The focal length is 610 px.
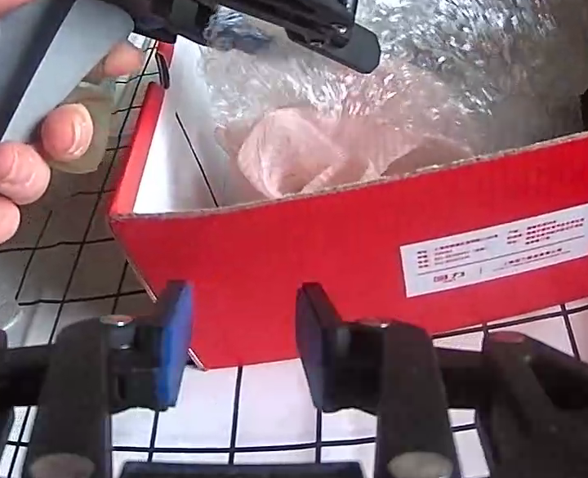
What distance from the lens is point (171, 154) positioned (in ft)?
0.85

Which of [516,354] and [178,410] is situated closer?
[516,354]

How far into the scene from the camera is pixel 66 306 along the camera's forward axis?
0.32 metres

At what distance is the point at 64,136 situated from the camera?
170 millimetres

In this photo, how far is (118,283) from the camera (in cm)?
32.5

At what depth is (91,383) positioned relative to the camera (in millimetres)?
82

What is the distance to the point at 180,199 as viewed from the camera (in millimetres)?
262

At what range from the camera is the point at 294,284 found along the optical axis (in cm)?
22.1

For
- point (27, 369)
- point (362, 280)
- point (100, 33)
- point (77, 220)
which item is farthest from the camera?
point (77, 220)

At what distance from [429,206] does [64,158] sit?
11.5cm

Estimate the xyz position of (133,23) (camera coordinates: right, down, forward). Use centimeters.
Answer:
(-5.2, -6.9, 18.4)

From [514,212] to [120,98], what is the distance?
0.35m

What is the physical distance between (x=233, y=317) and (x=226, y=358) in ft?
0.11

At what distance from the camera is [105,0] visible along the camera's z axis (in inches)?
6.73

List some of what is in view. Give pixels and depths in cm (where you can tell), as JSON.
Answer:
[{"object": "pink plastic bag", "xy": [296, 152], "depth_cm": 23.0}, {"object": "bubble wrap", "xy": [420, 2]}, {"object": "box", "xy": [501, 241], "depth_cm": 20.6}]

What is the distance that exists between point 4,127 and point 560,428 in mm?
160

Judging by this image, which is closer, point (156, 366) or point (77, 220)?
point (156, 366)

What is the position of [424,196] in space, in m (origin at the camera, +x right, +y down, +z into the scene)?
(0.040, -0.012, 0.185)
